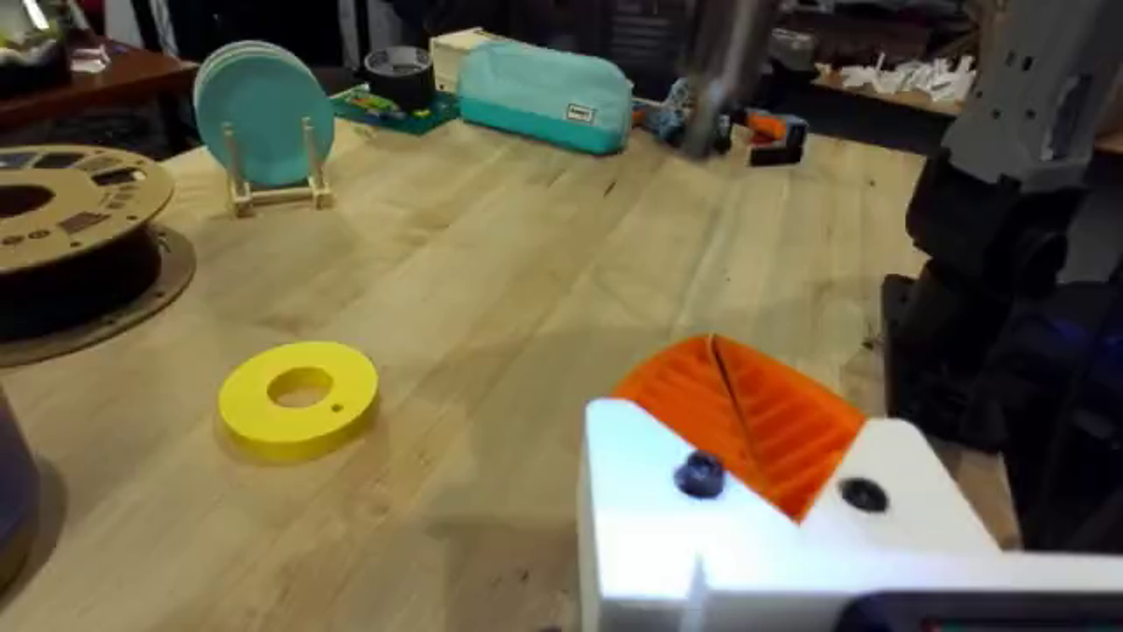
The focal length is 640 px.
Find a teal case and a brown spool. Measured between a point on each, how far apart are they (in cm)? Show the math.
Teal case: pixel (551, 95), depth ≈ 76.6 cm
Brown spool: pixel (95, 269), depth ≈ 42.3 cm
Offset across the image ≈ 38.2 cm
Depth offset = 76.6 − 42.3 = 34.3 cm
Straight-line distance = √(offset across the image² + depth offset²) = √(38.2² + 34.3²) = 51.3 cm
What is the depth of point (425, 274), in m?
0.52
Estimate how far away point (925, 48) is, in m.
1.60
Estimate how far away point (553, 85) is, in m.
0.76
